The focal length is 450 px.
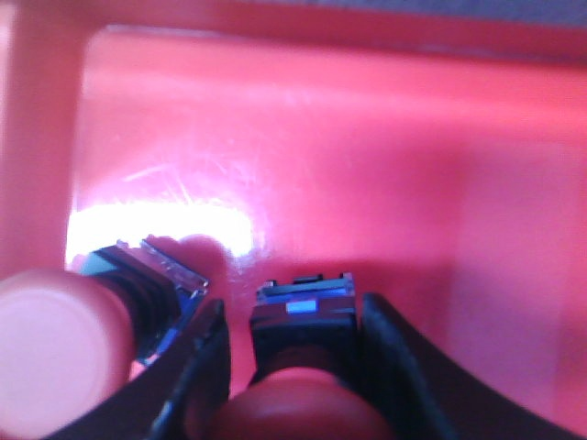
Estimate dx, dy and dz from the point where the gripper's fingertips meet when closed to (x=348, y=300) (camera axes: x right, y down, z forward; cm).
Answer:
(1.3, -0.8, 0.5)

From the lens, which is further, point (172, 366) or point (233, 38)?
point (233, 38)

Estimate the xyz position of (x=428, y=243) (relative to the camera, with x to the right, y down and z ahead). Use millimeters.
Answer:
(54, 13, 177)

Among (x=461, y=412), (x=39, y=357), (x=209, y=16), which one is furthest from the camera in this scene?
(x=209, y=16)

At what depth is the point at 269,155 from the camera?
179 mm

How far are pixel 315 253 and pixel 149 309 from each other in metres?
0.070

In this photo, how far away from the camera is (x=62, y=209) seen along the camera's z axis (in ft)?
0.578

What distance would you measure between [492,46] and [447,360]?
134mm

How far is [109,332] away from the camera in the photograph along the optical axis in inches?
4.01

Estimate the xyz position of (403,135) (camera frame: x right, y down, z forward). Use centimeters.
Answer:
(4.4, -2.9, 17.8)

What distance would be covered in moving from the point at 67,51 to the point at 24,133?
0.119 feet

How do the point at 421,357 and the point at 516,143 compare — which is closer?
the point at 421,357

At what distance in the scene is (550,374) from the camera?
176 mm

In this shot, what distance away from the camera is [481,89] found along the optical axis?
178 mm

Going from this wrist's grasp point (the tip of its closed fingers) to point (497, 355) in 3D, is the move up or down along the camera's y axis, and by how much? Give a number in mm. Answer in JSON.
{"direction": "down", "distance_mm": 25}

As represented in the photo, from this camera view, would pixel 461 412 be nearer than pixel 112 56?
Yes

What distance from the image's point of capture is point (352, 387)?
3.59 inches

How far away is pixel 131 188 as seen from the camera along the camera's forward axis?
0.587 feet

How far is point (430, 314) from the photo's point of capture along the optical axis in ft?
0.581

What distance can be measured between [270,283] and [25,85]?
4.36 inches

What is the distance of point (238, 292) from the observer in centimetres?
17.8

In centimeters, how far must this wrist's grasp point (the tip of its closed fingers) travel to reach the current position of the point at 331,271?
6.3

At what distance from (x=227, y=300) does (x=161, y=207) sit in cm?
4.5

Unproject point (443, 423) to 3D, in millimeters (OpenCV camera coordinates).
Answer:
(21, 30, 63)

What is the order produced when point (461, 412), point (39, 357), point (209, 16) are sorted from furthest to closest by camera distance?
point (209, 16) > point (39, 357) > point (461, 412)

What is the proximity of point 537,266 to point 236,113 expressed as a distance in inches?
5.18

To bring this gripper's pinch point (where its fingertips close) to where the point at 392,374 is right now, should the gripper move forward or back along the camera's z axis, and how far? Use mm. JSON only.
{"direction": "back", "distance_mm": 30}
